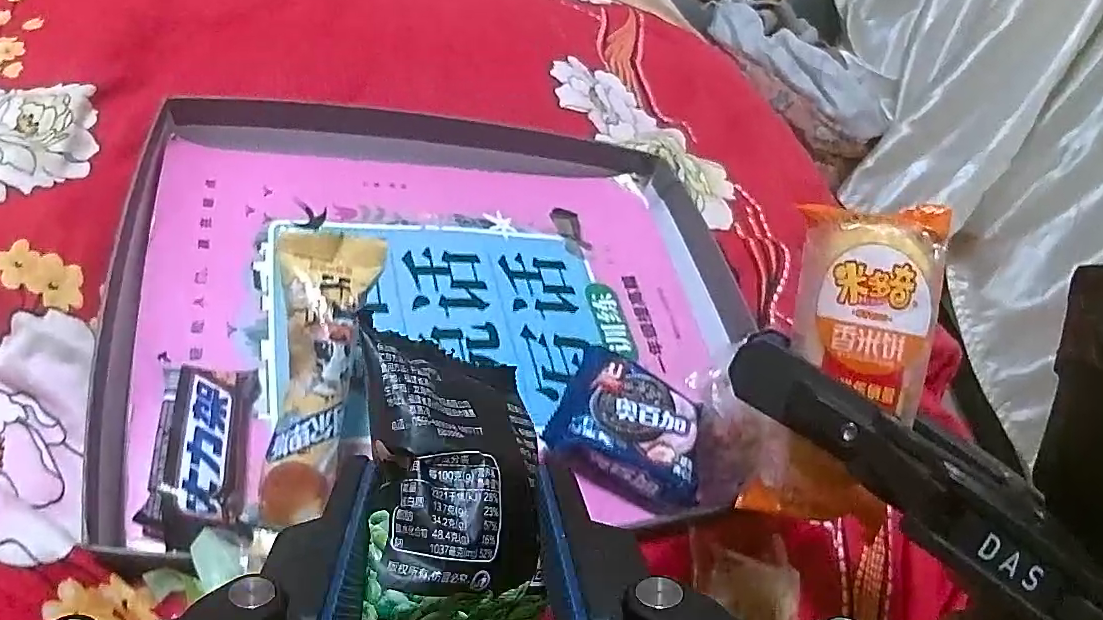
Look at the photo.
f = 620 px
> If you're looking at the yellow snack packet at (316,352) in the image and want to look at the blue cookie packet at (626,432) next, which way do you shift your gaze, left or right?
right
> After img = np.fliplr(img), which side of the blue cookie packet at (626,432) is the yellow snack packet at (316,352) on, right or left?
right
